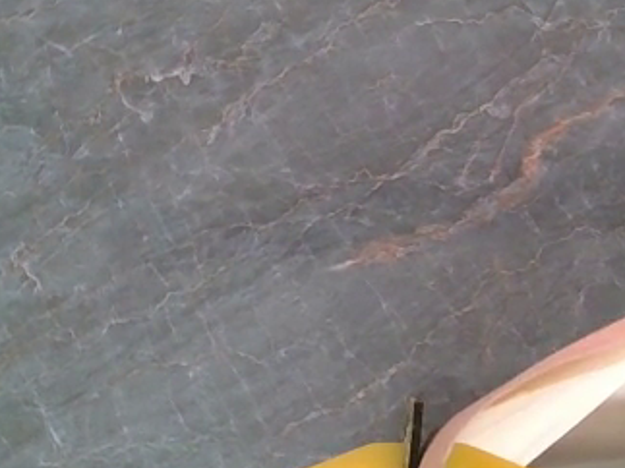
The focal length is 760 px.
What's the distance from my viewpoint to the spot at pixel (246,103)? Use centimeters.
I'd say 35.1 cm.

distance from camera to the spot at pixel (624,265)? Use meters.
Depth: 0.309 m.

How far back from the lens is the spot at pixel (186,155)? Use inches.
It's roughly 13.7 in from the lens.

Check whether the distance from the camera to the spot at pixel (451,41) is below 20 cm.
No.

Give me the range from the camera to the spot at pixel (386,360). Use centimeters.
It's 31.6 cm away.

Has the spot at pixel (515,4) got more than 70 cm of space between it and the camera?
No.

